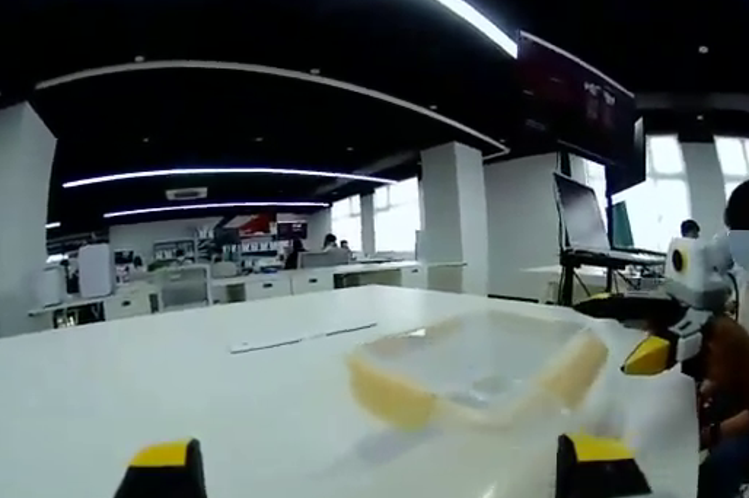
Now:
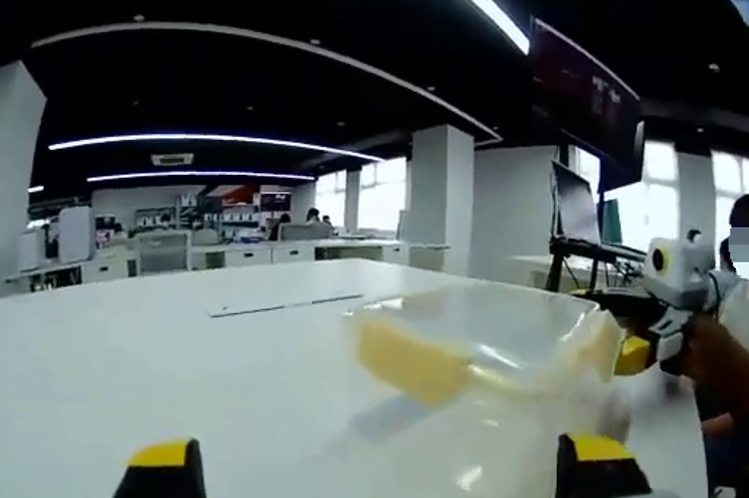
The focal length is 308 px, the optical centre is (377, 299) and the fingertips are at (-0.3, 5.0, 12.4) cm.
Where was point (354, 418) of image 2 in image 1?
[356, 444]
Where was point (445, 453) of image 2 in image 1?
[443, 475]
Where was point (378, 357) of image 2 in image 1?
[370, 392]
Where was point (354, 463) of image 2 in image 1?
[354, 487]
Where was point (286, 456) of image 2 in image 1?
[294, 478]
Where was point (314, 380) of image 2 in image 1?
[324, 410]
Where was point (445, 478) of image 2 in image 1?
out of view
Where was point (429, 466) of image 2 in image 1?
[427, 488]
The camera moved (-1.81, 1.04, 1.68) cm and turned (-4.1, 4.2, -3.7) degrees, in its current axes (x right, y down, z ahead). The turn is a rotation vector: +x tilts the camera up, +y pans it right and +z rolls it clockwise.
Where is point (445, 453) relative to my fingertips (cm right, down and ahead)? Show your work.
Same point in image 1: (443, 475)
Lens distortion: significant, but it mostly cancels in the depth
With the camera's turn undone = (443, 475) rotated by (4.1, -4.2, 3.7) degrees = (408, 448)
Parallax in x = 408 − 445 = -37 px
Pixels from centre = 408 − 377 = 31 px
Depth = (focal length × move right − pixels from centre × move ahead) ÷ parallax = (308 × (-1.81) − 31 × 1.68) ÷ (-37) = (-557.48 − 52.08) ÷ (-37) = -609.56 ÷ (-37) = 16.5 cm
Right of the camera ≈ 4.0 cm
Down from the camera ≈ 9.2 cm
Offset = (right, down, depth) − fingertips = (4.0, 9.2, 16.5) − (-0.3, 5.0, 12.4) = (4.3, 4.2, 4.1) cm
Between the fingers? no
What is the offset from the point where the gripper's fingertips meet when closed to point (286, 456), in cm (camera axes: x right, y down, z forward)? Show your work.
Same point in image 1: (294, 478)
Lens distortion: too large to triangulate
Estimated depth ≈ 16.0 cm
Right of the camera ≈ -5.4 cm
Down from the camera ≈ 9.3 cm
Offset = (right, down, depth) − fingertips = (-5.4, 9.3, 16.0) − (-0.3, 5.0, 12.4) = (-5.1, 4.3, 3.6) cm
Between the fingers? no
